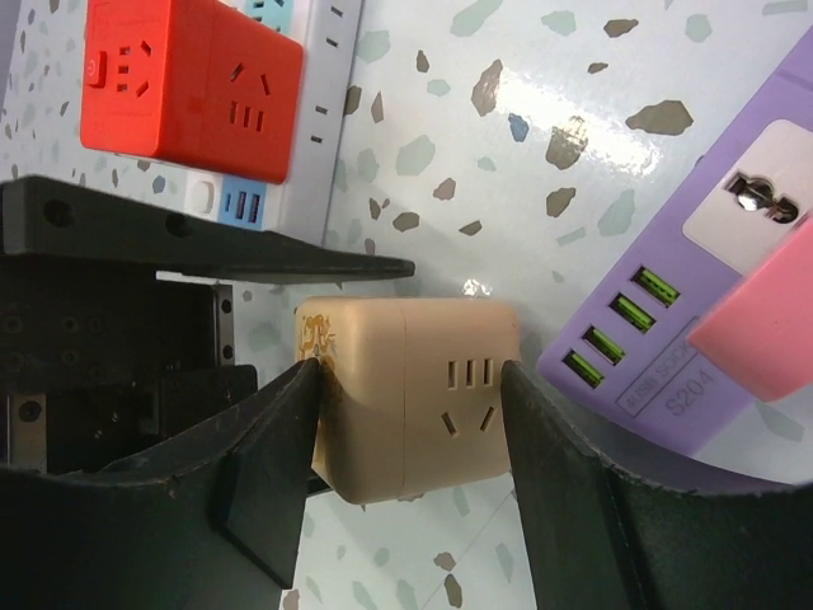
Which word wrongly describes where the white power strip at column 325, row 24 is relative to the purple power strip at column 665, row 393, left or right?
right
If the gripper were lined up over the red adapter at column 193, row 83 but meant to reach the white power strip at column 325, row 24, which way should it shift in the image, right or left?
right
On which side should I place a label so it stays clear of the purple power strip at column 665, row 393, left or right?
left
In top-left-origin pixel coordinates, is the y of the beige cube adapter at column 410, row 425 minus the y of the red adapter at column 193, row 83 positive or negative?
positive
